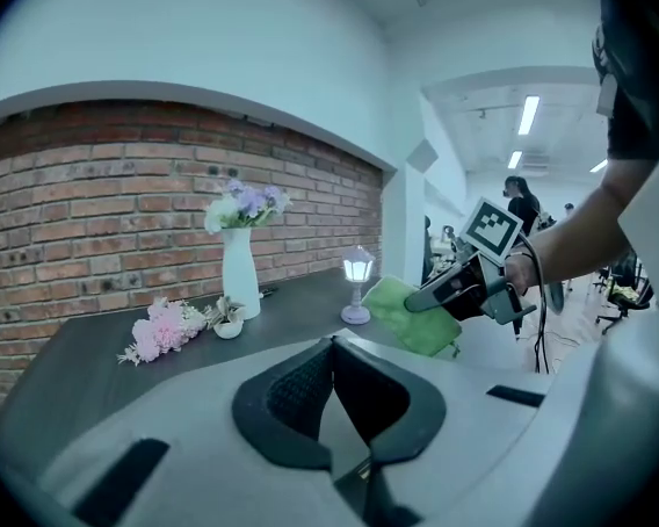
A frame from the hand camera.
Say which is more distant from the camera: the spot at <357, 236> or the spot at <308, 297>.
The spot at <357, 236>.
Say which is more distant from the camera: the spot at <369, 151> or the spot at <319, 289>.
The spot at <369, 151>.
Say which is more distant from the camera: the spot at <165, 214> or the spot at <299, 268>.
The spot at <299, 268>.
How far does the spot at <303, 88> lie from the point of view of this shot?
20.5 in.
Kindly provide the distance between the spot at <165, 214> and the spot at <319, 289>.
23.5 in.
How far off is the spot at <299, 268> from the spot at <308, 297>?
10.5 in.
